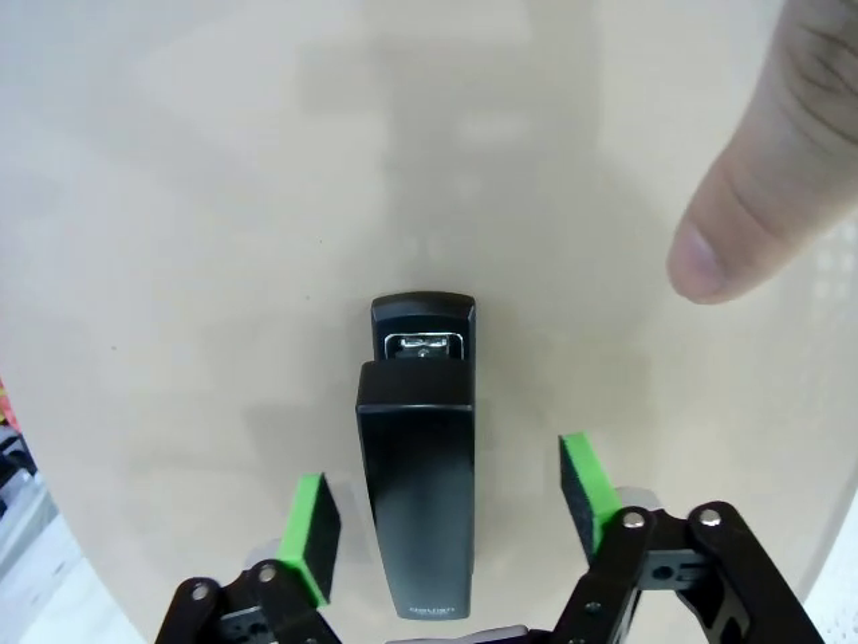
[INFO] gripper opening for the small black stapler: 2.9 cm
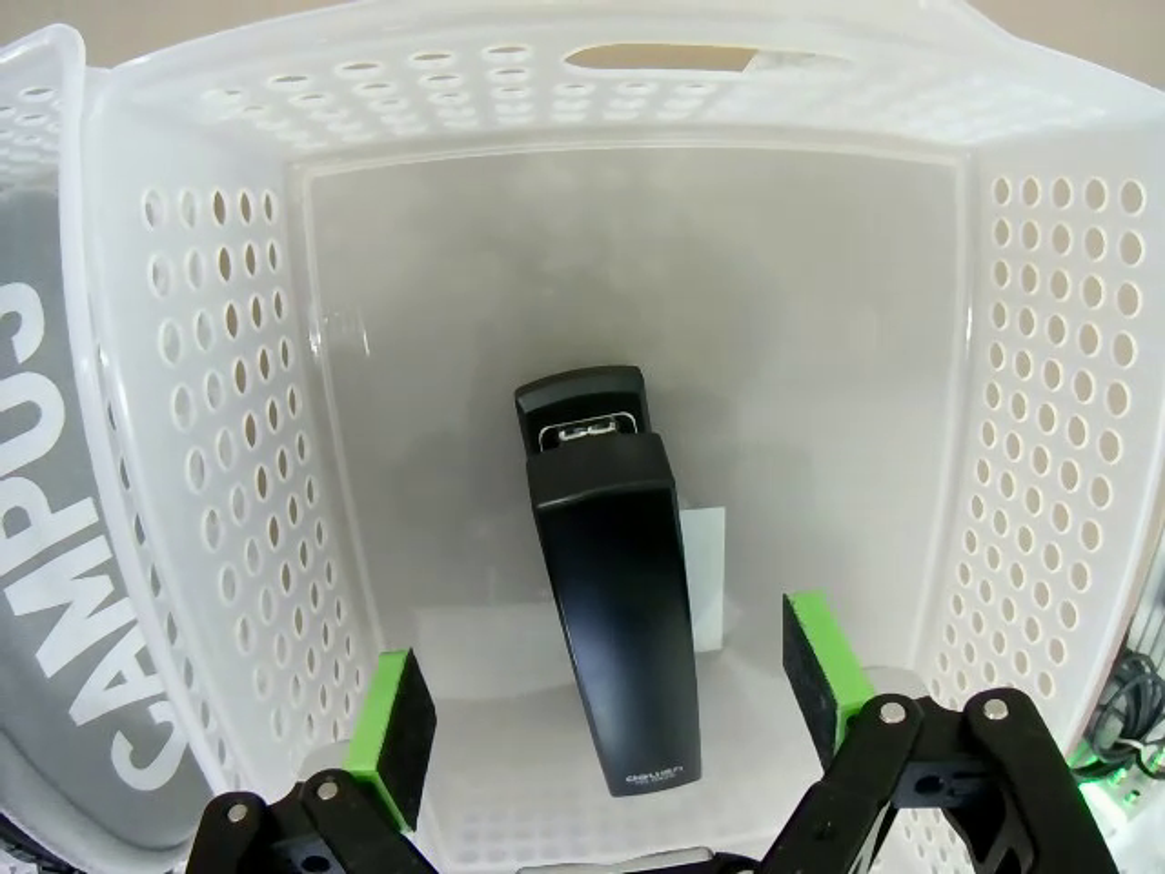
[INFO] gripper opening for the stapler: 2.9 cm
